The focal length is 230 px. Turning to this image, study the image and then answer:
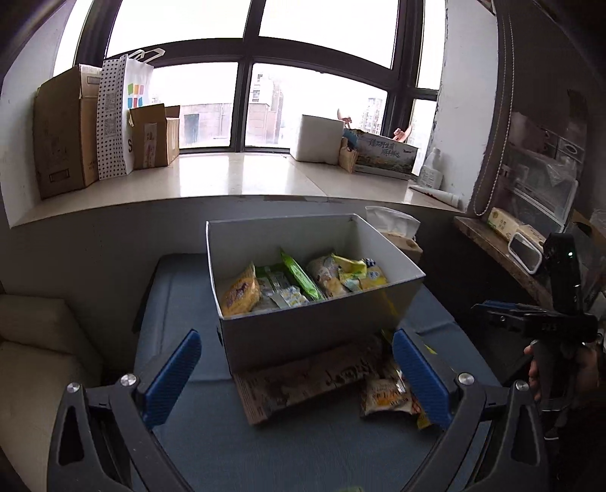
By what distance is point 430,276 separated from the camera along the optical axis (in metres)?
0.768

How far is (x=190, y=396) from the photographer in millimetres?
231

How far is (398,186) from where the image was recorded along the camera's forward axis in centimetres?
73.8

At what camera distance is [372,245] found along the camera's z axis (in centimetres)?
41.6

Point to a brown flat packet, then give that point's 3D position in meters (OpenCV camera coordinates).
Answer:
(303, 382), at (0.005, 0.146, 0.256)

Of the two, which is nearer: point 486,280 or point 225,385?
point 225,385

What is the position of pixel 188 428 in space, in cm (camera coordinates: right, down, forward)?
(-12.9, 19.3, 19.7)

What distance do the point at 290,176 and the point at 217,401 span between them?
55.4cm

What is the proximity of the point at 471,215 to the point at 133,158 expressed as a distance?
1.170m

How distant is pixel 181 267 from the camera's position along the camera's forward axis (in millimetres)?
434

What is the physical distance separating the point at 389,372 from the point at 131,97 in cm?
96.4

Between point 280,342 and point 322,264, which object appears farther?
point 322,264

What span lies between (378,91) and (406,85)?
149mm

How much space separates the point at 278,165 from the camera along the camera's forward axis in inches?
27.76

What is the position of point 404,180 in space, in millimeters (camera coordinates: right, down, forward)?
(446, -347, 871)

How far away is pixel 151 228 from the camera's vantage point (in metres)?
0.415

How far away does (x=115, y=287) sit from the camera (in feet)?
1.493

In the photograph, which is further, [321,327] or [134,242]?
[134,242]
